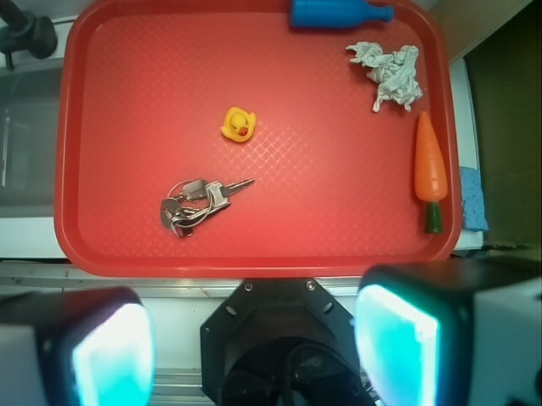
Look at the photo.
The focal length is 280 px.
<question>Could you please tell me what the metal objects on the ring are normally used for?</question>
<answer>They are keys, which are normally used for locking and unlocking things such as doors.</answer>
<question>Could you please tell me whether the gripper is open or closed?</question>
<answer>The gripper is open, with its two fingers spread well apart.</answer>
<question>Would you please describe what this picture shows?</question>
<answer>The picture shows a red tray holding a bunch of keys, a small yellow rubber duck, a crumpled piece of white paper, an orange carrot and a blue bottle-shaped object, with a gripper's two fingers in the foreground.</answer>
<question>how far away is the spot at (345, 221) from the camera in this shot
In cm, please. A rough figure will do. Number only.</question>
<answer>29</answer>
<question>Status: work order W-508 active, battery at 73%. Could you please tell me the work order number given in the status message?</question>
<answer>The work order number is W-508.</answer>
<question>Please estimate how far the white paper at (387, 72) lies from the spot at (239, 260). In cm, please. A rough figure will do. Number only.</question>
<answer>25</answer>
